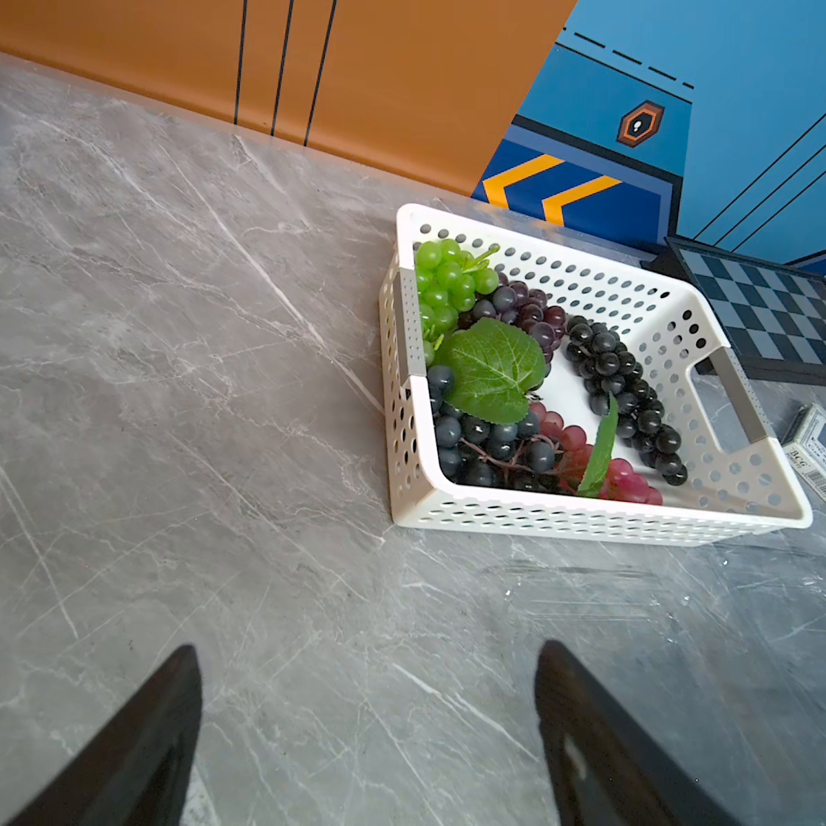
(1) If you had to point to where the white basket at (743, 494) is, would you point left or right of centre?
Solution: right
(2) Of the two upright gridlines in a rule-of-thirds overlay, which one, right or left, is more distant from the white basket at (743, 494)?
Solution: left
